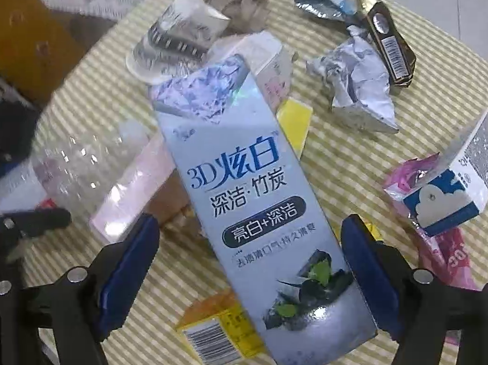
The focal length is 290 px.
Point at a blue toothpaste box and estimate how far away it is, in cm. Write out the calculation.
Pixel: (260, 214)
Edges: (209, 240), (311, 190)
Apparent size = sqrt((311 - 209)^2 + (240 - 190)^2) = 114 px
Actual size ≈ 4.1 cm
Depth = focal length * actual size / apparent size = 290 * 4.1 / 114 = 10.4 cm
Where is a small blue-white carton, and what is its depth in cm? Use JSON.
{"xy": [456, 189], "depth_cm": 12.7}
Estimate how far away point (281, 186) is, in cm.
10.1
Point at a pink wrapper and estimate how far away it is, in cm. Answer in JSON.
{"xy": [443, 254], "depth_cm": 14.7}
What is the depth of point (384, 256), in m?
0.081
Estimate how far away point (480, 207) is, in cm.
11.5
